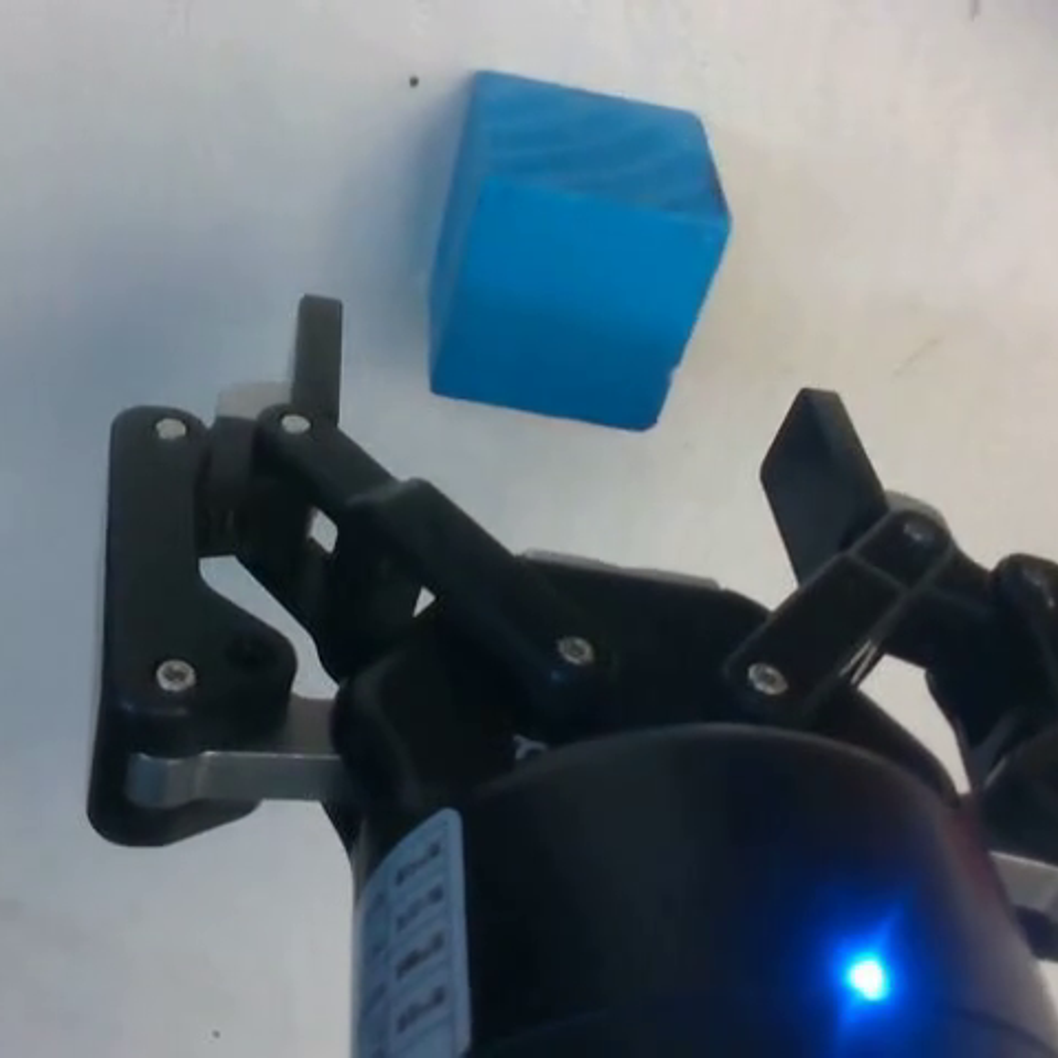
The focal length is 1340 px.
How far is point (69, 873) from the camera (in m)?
0.489
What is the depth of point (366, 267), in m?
0.318
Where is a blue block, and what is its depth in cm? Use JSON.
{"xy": [587, 221], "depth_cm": 25.3}
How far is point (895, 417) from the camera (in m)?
0.338
